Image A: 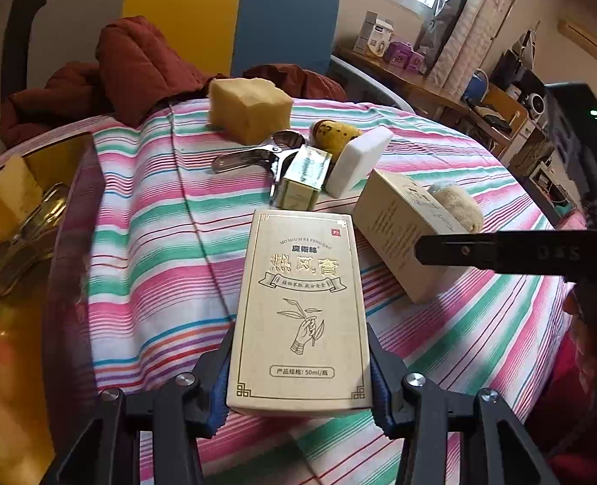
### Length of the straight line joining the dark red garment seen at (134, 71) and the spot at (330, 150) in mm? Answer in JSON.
{"estimate_mm": 282}

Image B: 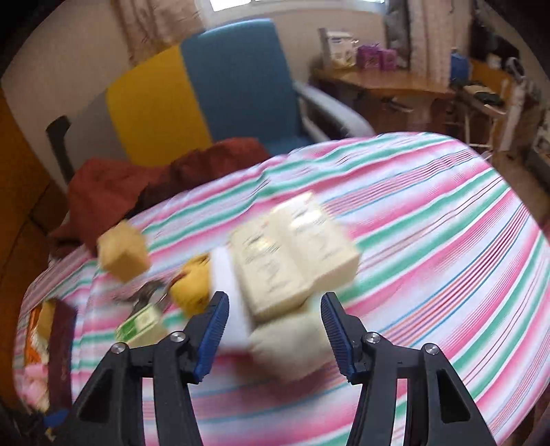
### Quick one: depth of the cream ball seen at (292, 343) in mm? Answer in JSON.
{"estimate_mm": 143}

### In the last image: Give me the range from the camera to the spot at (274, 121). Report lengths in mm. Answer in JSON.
{"estimate_mm": 738}

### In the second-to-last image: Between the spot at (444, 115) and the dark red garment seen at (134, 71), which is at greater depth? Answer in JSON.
{"estimate": "spot at (444, 115)"}

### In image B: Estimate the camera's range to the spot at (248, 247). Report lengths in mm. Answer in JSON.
{"estimate_mm": 202}

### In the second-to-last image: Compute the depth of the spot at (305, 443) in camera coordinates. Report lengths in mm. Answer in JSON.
{"estimate_mm": 105}

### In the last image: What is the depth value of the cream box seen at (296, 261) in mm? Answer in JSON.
{"estimate_mm": 183}

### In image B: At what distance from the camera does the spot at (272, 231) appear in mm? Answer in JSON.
{"estimate_mm": 208}

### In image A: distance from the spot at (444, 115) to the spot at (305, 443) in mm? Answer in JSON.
{"estimate_mm": 1473}

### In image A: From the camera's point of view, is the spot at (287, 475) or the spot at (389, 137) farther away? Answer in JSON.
{"estimate": "spot at (389, 137)"}

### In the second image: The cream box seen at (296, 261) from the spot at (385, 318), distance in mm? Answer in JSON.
{"estimate_mm": 107}

